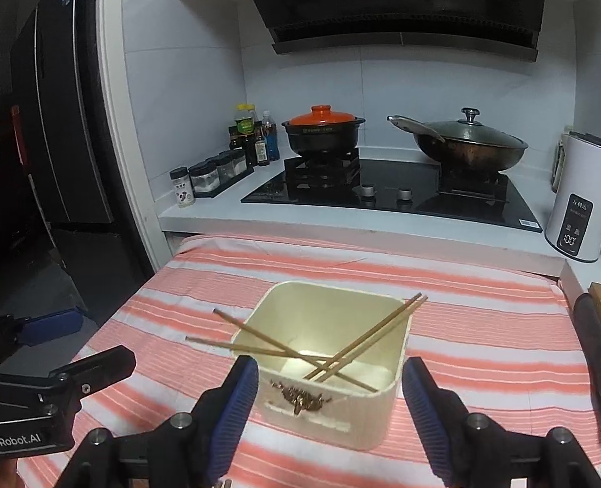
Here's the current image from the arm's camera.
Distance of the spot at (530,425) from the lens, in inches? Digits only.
9.3
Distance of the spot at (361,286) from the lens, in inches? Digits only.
20.6
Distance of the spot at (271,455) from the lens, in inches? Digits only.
11.1
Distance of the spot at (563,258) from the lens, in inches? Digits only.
16.9
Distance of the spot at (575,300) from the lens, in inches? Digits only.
14.3
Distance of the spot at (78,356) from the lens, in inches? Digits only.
17.4
